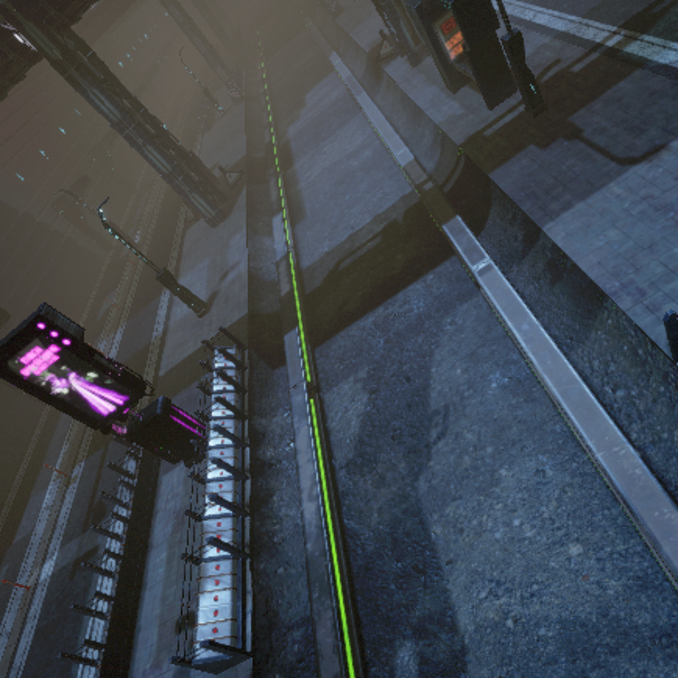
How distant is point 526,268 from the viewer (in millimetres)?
13664

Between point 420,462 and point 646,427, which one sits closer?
point 646,427

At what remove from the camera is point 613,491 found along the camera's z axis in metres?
8.55

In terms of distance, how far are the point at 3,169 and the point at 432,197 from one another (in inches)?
1351

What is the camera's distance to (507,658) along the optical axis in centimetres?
798

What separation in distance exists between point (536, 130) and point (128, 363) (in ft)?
65.8

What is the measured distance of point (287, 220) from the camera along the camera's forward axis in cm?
2653

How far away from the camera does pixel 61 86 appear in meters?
53.8

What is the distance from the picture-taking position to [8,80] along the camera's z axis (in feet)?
82.0

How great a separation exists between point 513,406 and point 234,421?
842 centimetres

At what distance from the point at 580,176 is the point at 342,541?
37.1ft

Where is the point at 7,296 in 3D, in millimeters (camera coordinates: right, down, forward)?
(-19319, -2212, 31436)

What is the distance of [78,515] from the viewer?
18.4 m

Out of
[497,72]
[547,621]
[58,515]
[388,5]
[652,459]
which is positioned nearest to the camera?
[547,621]

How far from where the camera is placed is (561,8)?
808 inches

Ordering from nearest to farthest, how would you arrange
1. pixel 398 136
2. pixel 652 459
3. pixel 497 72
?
pixel 652 459 < pixel 497 72 < pixel 398 136

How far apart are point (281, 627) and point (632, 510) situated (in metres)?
7.74

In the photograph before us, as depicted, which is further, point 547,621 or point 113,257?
point 113,257

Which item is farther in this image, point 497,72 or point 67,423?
point 67,423

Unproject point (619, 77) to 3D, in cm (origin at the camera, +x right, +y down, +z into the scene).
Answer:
(840, -768, 1520)

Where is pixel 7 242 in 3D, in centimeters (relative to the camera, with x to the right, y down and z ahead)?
(-2062, -576, 3399)

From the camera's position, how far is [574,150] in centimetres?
1426

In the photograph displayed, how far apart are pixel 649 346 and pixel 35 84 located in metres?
56.4
